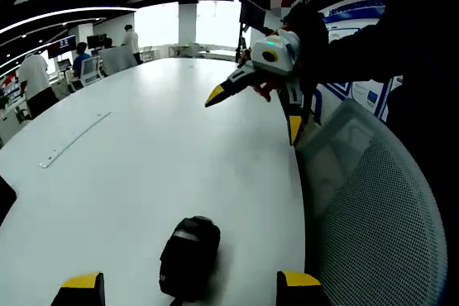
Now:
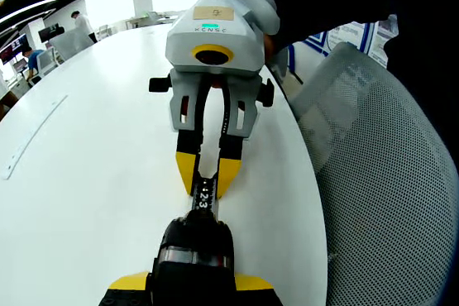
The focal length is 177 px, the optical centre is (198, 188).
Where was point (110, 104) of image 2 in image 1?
[150, 129]
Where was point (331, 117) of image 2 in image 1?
[330, 165]
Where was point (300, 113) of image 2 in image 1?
[307, 161]
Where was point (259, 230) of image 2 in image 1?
[250, 246]
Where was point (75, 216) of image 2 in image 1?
[110, 210]
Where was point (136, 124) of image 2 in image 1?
[171, 152]
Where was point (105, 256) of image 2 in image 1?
[129, 244]
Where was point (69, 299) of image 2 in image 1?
[86, 272]
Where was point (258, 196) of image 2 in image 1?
[254, 222]
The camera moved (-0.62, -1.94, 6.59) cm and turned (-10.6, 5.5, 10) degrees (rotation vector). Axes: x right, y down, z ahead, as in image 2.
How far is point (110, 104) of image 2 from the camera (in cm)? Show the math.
Match in image 1: (150, 129)
Lens distortion: too large to triangulate
Estimated depth: about 29.8 cm
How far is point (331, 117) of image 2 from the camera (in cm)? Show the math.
Match in image 1: (330, 165)
Lens distortion: too large to triangulate
Estimated depth: about 22.8 cm
